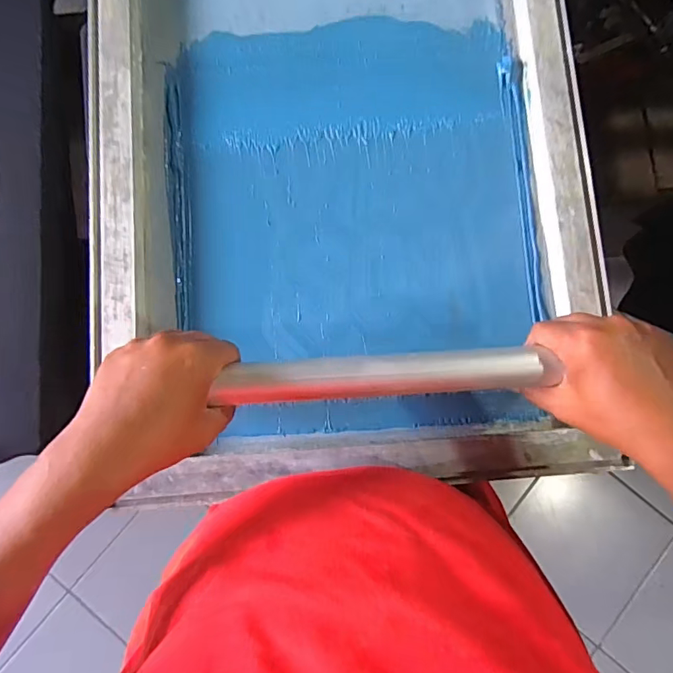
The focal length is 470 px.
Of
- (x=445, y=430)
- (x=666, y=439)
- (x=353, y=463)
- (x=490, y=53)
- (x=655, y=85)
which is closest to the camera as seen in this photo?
(x=666, y=439)

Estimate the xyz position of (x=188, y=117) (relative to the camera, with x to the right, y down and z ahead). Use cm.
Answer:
(-14.9, -22.2, 48.8)

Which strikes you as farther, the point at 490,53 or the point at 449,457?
the point at 490,53

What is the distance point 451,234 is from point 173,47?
1.156 feet

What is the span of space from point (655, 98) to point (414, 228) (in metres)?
1.132

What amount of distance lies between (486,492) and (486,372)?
0.756 ft

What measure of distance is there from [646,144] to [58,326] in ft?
4.587

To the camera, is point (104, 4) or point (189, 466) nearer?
point (189, 466)

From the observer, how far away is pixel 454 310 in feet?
1.523

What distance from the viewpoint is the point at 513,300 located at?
1.524ft

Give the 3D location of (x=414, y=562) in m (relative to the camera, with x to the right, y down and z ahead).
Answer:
(0.046, 0.133, 0.270)

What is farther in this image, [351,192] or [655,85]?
[655,85]

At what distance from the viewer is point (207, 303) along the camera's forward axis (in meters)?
0.459

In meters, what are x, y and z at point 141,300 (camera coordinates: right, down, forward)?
(-0.184, -0.033, 0.450)

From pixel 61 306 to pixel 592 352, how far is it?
0.476 meters

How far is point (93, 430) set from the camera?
27.8cm

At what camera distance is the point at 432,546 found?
0.932ft

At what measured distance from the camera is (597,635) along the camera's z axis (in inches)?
49.75

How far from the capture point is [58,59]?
1.785 ft

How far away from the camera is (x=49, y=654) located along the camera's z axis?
118.7cm

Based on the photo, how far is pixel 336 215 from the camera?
1.559 ft

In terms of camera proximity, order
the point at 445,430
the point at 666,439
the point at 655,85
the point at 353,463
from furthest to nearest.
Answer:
the point at 655,85 > the point at 445,430 > the point at 353,463 > the point at 666,439

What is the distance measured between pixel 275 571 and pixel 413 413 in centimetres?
21.8
